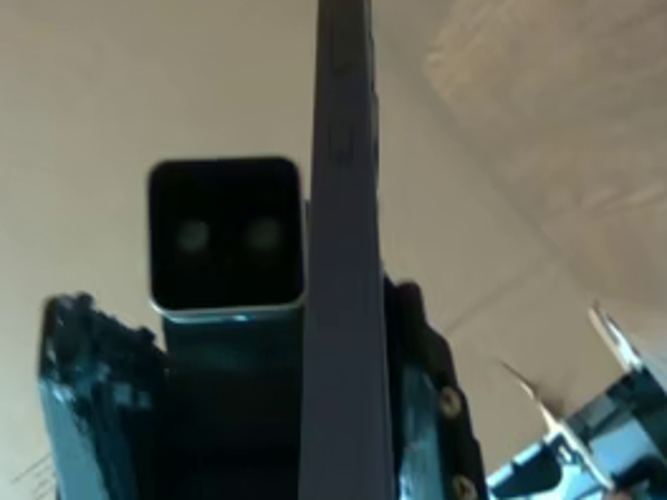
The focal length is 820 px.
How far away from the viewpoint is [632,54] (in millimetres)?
395

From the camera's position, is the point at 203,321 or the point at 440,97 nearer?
the point at 203,321

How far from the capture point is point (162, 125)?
842mm

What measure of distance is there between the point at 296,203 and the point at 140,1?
2.232ft

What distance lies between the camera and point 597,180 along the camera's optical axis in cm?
56.4

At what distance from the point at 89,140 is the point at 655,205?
56.5 centimetres

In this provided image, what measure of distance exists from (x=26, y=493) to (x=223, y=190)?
0.749 m

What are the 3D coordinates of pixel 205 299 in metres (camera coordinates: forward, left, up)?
(0.211, 0.032, -0.013)

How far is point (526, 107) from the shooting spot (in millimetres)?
591

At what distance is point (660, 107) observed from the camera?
40.7 centimetres

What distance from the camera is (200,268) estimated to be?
0.703 ft

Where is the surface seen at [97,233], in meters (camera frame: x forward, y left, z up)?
(0.846, 0.238, 0.015)

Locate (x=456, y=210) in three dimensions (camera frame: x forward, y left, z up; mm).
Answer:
(857, -129, 40)

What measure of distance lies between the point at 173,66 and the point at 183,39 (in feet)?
0.095

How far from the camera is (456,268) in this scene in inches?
33.92

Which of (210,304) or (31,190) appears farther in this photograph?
(31,190)

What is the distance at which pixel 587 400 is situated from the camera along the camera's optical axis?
872 mm

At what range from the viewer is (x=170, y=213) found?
21.7cm

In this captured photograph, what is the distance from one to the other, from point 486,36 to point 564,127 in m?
0.081

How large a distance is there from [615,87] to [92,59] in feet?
1.864
